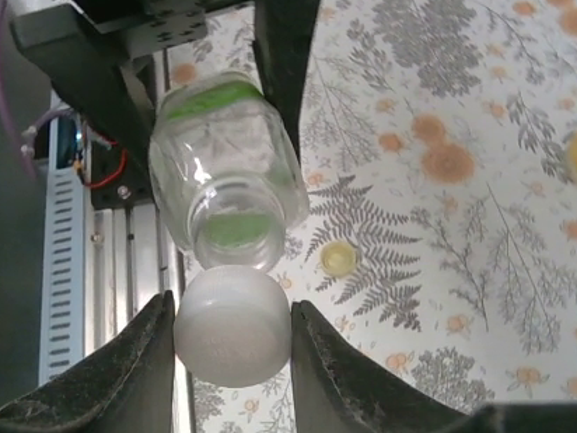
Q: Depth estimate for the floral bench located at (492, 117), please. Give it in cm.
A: 55 cm
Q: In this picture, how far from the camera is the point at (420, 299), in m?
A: 0.46 m
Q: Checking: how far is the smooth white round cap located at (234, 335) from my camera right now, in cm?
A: 13 cm
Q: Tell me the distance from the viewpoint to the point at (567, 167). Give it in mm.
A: 508 mm
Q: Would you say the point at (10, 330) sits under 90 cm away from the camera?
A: Yes
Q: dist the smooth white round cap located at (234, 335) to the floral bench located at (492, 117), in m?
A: 0.48 m
